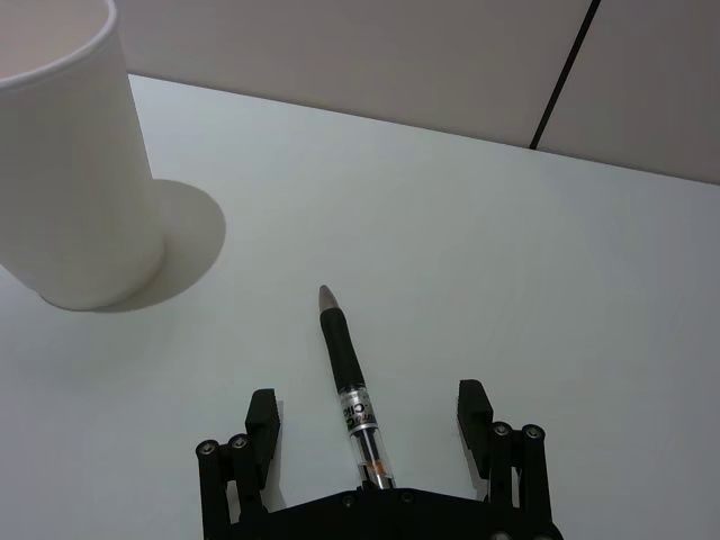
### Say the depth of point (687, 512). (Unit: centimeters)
21

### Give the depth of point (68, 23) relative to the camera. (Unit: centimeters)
18

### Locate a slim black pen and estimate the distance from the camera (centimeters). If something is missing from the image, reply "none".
(351, 384), 20cm

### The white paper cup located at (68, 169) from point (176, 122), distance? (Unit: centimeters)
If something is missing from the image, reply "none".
18

